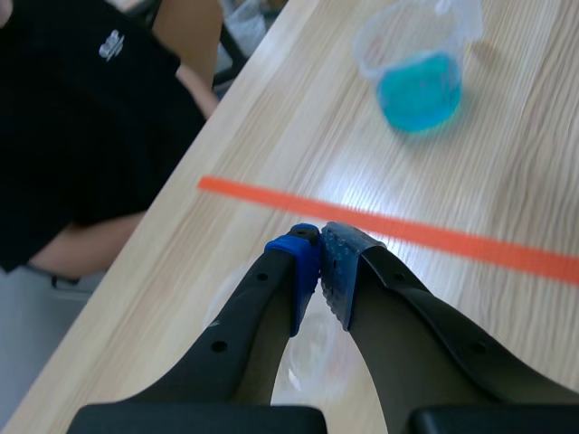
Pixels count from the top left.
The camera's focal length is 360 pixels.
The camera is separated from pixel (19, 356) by 64.1 centimetres.
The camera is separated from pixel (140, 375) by 35.0 centimetres.
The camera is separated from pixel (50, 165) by 54.3 centimetres.
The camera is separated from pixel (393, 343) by 8.6 centimetres.
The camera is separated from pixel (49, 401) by 38.7 centimetres.
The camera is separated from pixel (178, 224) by 43.9 centimetres.
